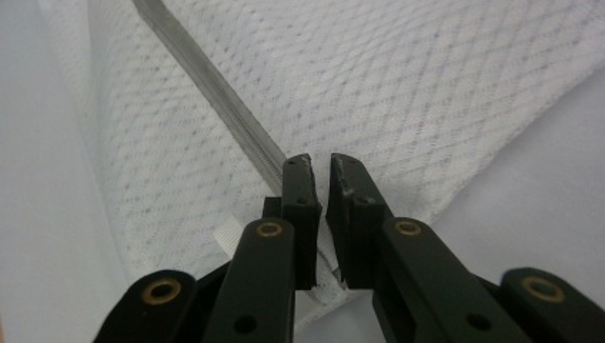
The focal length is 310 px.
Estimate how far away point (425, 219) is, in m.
0.087
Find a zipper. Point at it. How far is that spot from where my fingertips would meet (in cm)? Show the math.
Where the fingertips would meet: at (326, 189), depth ≈ 11.2 cm
Zipper: at (207, 79), depth ≈ 13.2 cm
Forward = object depth - fingertip depth = 13.2 - 11.2 = 2.0 cm
Right of the fingertips ≈ -4.9 cm
Down from the fingertips ≈ -4.6 cm
Distance = sqrt(forward^2 + right^2 + down^2) = sqrt(2.0^2 + (-4.9)^2 + (-4.6)^2) = 7.0 cm
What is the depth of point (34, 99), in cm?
18.2
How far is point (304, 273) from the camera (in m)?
0.073
